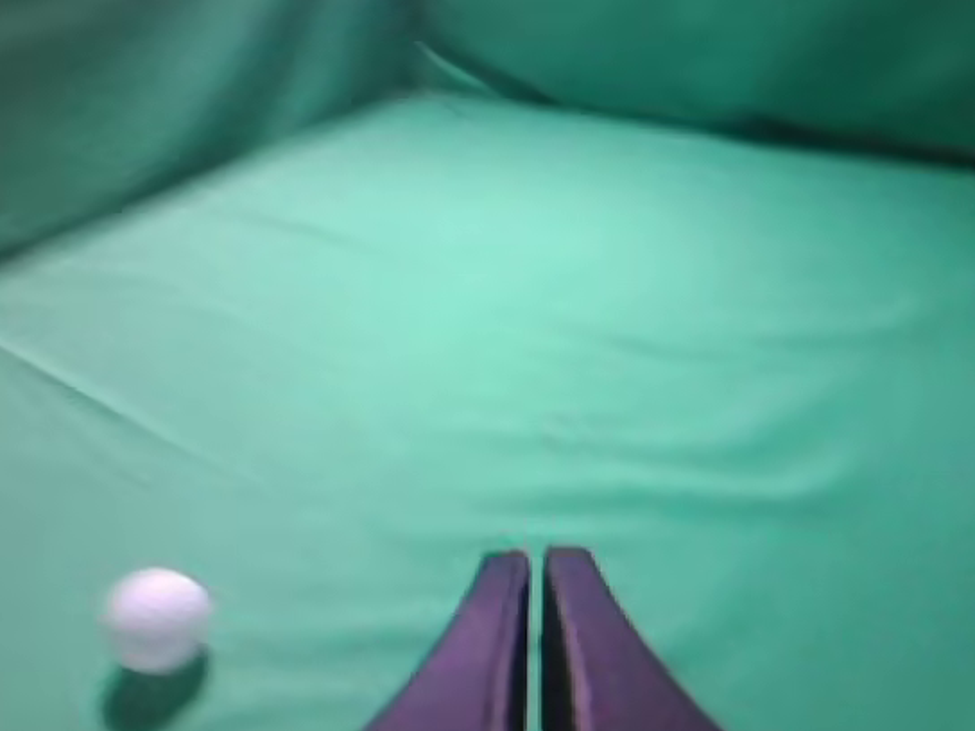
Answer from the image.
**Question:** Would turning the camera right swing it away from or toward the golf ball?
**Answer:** Away from.

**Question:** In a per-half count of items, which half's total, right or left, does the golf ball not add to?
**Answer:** Right.

